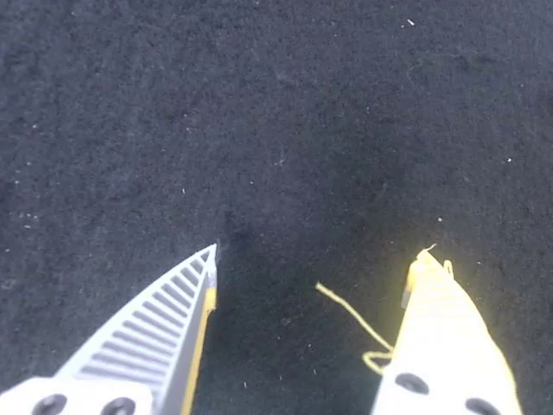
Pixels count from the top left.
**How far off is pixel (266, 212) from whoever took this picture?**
Approximately 6.3 inches.

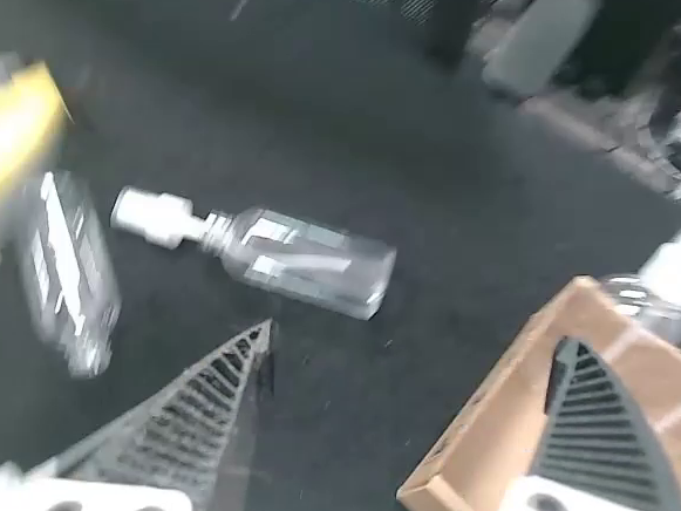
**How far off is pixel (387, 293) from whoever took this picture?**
Approximately 12.6 inches.

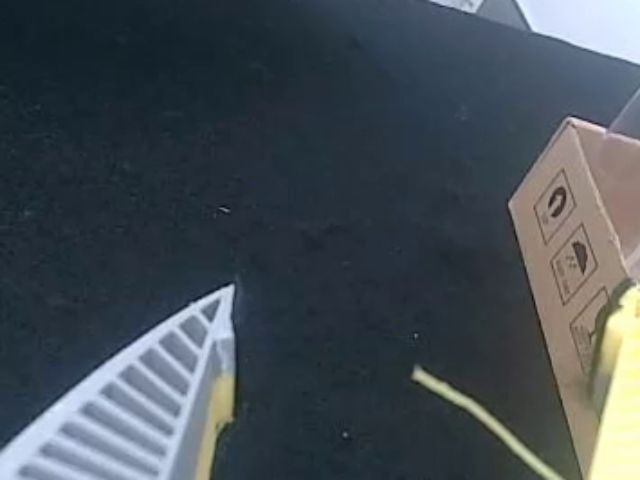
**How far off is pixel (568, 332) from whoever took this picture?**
Approximately 12.1 inches.

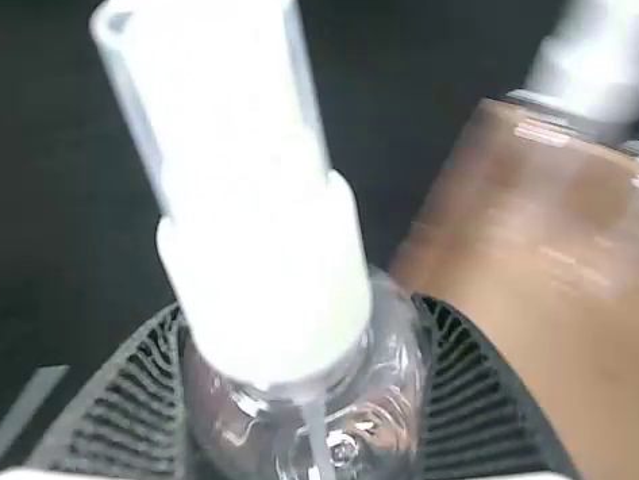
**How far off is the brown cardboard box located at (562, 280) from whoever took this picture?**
Approximately 11.7 inches.

